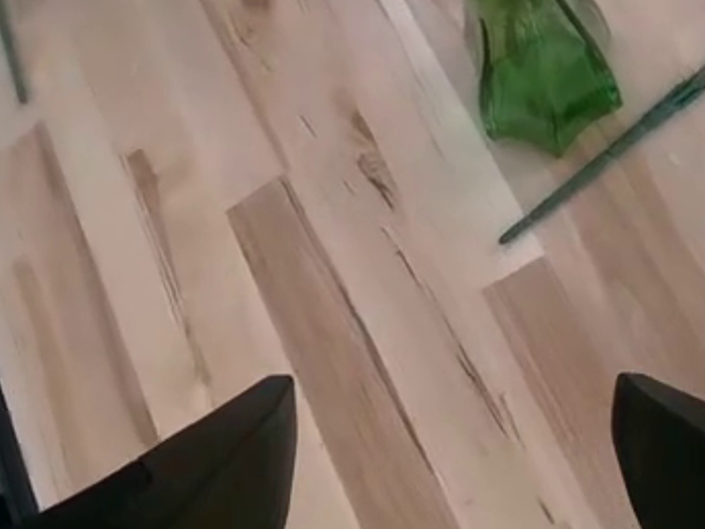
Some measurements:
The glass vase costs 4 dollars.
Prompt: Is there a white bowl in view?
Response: No, there is no white bowl in view.

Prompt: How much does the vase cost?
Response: 4 dollars.

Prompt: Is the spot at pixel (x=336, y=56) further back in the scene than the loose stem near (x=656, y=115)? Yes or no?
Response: Yes

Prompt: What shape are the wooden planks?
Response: Long, narrow rectangles.

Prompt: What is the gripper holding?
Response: The gripper isn't holding anything.

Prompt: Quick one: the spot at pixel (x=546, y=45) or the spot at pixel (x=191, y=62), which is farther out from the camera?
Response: The spot at pixel (x=191, y=62)

